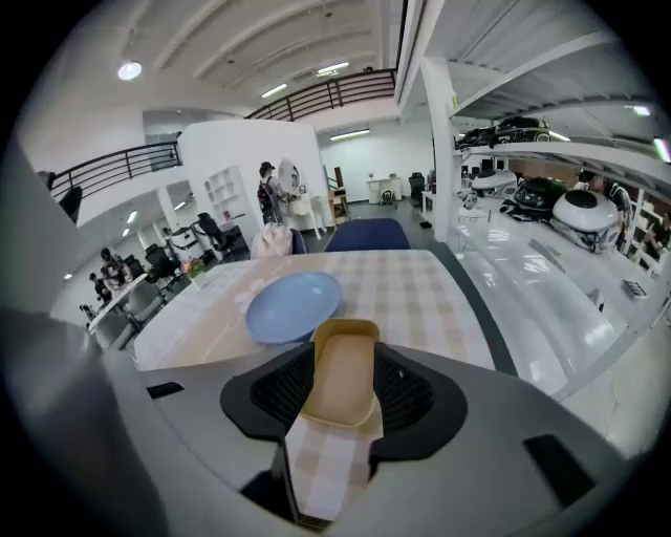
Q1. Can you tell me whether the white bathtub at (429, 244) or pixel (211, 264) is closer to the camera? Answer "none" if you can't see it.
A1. none

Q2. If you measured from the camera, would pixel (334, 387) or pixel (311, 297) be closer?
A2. pixel (334, 387)

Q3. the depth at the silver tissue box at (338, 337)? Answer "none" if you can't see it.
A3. none

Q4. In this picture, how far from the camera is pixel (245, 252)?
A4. 3.11 m

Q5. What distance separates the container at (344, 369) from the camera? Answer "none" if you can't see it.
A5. 0.23 m

